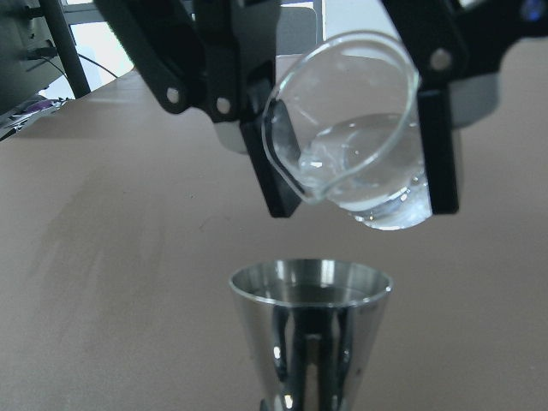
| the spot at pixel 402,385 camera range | 25.1 centimeters |
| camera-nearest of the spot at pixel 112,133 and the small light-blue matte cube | not in this picture |
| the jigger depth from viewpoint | 10.0 centimeters |
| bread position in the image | not found |
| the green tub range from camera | not in frame |
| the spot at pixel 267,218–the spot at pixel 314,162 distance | 30.4 centimeters |
